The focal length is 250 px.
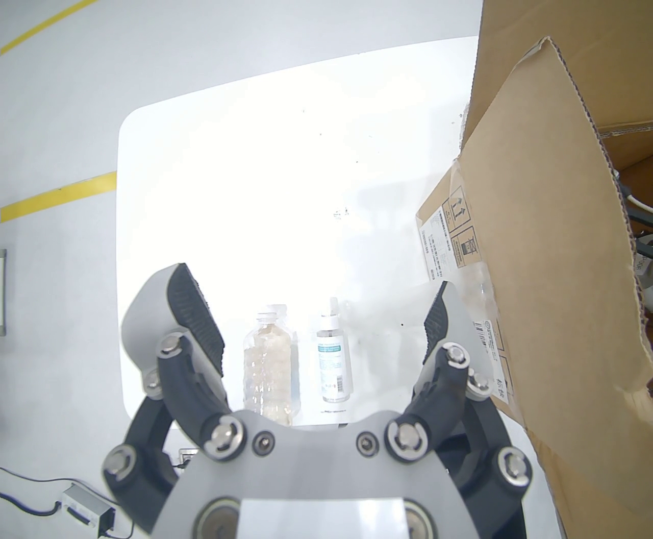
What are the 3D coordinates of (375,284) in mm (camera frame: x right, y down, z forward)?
(88, 18, 367)

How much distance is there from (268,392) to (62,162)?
1740mm

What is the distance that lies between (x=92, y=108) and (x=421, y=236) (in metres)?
1.837

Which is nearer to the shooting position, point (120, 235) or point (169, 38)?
point (120, 235)

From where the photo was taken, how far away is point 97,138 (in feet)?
3.920

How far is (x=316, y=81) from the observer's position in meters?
0.402

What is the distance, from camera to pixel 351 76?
1.296 ft

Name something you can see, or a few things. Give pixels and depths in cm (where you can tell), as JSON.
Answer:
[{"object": "small white spray bottle", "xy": [333, 357], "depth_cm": 32.8}, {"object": "box wall", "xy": [551, 265]}, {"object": "clear plastic bottle", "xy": [265, 367]}]

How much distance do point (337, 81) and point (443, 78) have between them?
170 millimetres

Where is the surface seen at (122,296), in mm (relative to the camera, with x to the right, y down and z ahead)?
(-345, 44, 419)

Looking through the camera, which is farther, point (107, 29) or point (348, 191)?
point (107, 29)

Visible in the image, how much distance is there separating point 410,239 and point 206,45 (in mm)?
1562

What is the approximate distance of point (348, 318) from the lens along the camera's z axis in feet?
1.206

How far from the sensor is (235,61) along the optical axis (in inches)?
45.31

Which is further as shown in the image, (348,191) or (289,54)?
(289,54)

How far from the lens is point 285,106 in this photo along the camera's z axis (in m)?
0.407

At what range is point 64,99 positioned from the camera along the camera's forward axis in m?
1.257

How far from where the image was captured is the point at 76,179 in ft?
3.889
